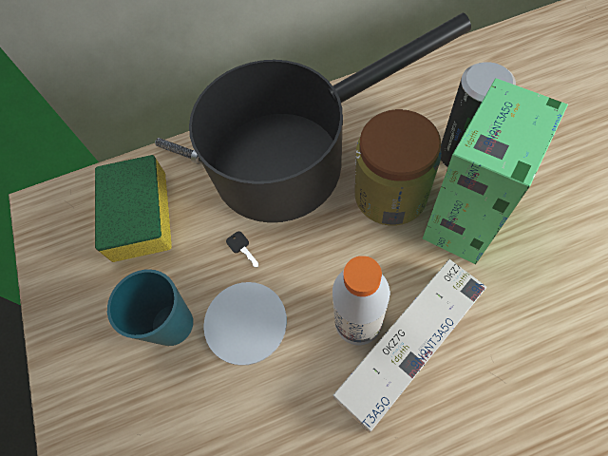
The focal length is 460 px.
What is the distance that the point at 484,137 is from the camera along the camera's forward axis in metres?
0.386

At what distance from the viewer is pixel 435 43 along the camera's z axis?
0.514 meters

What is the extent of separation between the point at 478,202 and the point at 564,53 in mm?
370

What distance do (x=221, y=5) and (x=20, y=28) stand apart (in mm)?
342

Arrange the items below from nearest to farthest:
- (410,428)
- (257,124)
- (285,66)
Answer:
(410,428), (285,66), (257,124)

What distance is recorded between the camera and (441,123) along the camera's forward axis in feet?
1.978

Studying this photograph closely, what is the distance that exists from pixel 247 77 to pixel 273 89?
39 mm

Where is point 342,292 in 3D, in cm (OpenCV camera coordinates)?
(3.2, 5.3, 38.6)

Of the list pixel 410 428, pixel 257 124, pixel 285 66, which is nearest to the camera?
pixel 410 428

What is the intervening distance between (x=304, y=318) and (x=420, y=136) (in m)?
0.227

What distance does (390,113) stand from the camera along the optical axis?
47.7 centimetres

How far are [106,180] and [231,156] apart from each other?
0.500ft

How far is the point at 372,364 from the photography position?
444 mm

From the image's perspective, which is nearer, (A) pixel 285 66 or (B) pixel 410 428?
(B) pixel 410 428

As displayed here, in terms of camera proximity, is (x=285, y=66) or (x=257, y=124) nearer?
(x=285, y=66)

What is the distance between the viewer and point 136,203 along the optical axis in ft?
1.770

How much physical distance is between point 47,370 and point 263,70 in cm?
41.5

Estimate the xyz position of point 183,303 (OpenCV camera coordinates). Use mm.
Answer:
(-121, 76, 471)

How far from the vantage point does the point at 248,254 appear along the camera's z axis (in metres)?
0.542

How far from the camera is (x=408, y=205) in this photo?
49.8 centimetres

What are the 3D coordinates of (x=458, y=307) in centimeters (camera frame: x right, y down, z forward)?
(15.4, 7.9, 46.1)

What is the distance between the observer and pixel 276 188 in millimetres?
485

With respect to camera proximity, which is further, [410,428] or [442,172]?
[442,172]
